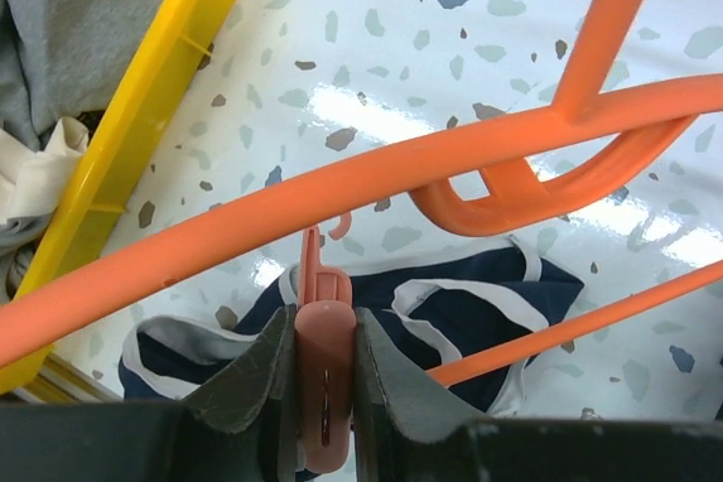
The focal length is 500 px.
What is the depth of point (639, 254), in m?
0.267
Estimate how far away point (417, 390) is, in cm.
8.4
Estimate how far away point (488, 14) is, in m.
0.283
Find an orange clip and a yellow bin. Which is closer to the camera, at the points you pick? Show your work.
Orange clip: at (326, 317), depth: about 12.3 cm
Yellow bin: at (197, 4), depth: about 29.5 cm
Compare the depths: 12.3 < 29.5
Closer: orange clip
